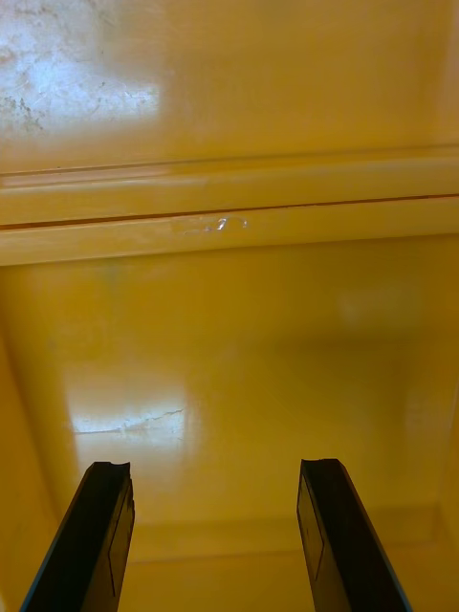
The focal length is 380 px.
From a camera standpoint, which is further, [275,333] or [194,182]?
[275,333]

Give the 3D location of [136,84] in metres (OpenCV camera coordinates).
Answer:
(-0.044, -0.110, 0.193)

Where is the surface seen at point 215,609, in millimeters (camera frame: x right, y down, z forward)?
(-4, 239, 284)

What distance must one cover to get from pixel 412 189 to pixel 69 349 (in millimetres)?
213

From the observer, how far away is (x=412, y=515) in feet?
0.965

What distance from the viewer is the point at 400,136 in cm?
20.3

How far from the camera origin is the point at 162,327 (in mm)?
238

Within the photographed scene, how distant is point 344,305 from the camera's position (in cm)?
23.5

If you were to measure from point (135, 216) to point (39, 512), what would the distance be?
242 mm

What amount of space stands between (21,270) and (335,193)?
0.184 metres

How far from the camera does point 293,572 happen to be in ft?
0.979

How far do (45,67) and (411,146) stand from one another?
7.82 inches

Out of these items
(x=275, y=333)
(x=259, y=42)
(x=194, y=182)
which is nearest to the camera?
(x=194, y=182)

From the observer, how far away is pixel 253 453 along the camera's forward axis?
27.2cm

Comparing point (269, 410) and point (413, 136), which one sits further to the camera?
point (269, 410)

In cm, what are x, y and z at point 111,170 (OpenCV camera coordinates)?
(-6.0, -6.9, 20.6)

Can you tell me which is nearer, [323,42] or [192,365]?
[323,42]

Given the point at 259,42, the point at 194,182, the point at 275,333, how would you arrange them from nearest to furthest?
1. the point at 194,182
2. the point at 259,42
3. the point at 275,333

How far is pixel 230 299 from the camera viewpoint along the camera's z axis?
23.3 cm

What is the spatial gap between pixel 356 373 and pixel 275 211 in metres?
0.147

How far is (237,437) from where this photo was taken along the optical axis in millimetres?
267

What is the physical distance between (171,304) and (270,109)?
124 millimetres

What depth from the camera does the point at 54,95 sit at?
7.66 inches
